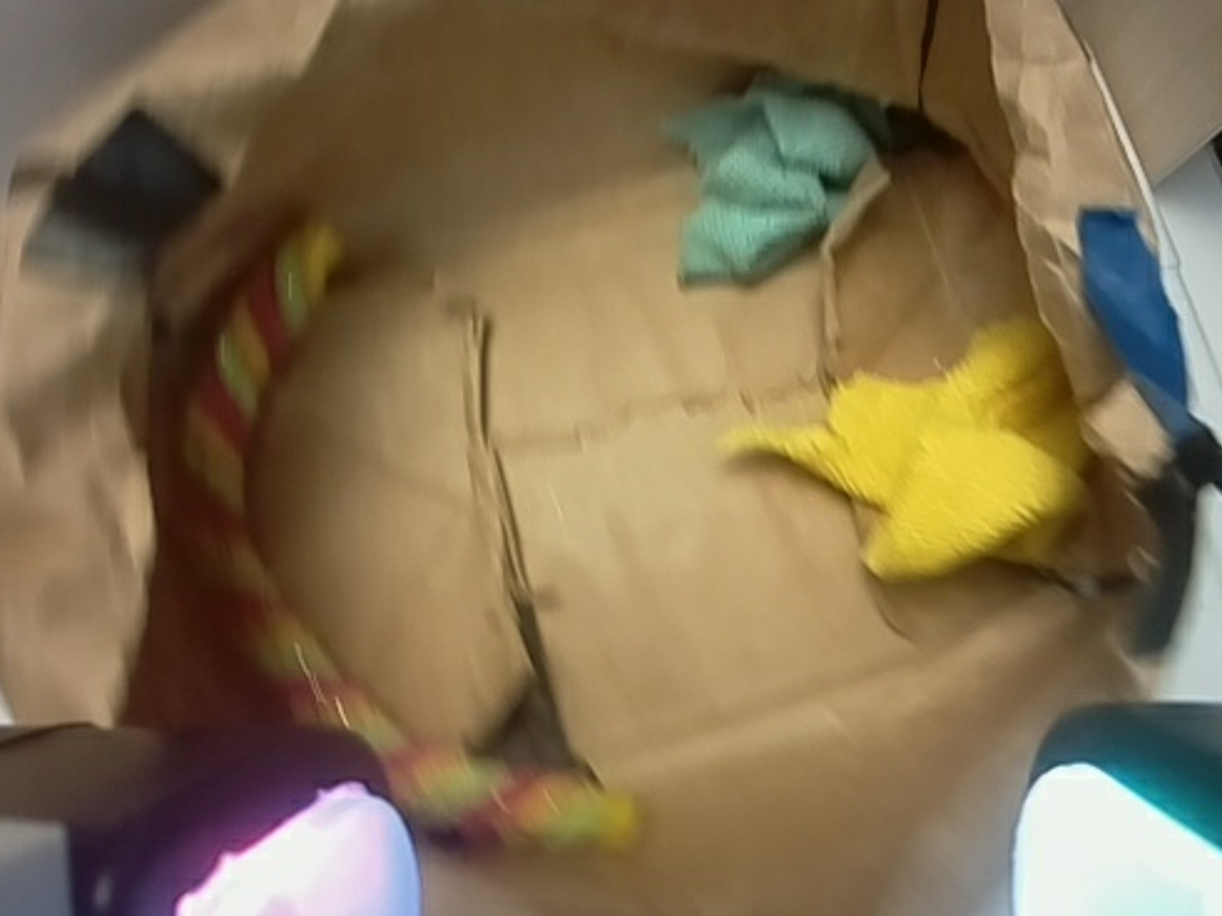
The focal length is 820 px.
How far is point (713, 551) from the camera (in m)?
0.244
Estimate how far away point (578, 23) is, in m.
0.215
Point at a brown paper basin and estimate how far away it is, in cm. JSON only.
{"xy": [678, 628], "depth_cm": 24.0}
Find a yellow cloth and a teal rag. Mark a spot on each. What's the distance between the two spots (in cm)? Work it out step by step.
Yellow cloth: pixel (959, 466), depth ≈ 19.8 cm
Teal rag: pixel (770, 175), depth ≈ 23.6 cm
Difference in the image plane ≈ 9.5 cm
Depth difference = 23.6 - 19.8 = 3.8 cm
Total distance = sqrt(difference in the image plane^2 + depth difference^2) = sqrt(9.5^2 + 3.8^2) = 10.2 cm
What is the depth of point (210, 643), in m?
0.212
